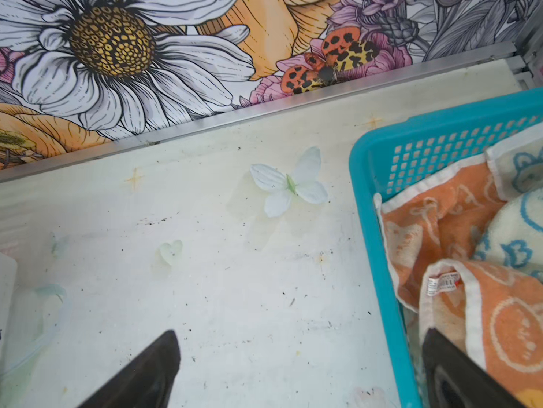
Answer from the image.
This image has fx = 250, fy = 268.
Ignoring horizontal offset, is the small printed label at 444,283 down or up from the teal basket at 403,152 in the frame?
=> down
With the gripper not moving, is it right or left that the small printed label at 444,283 must go in the image to align with it?
=> left
Is rightward gripper motion going to take it toward the teal basket at 403,152?
=> yep
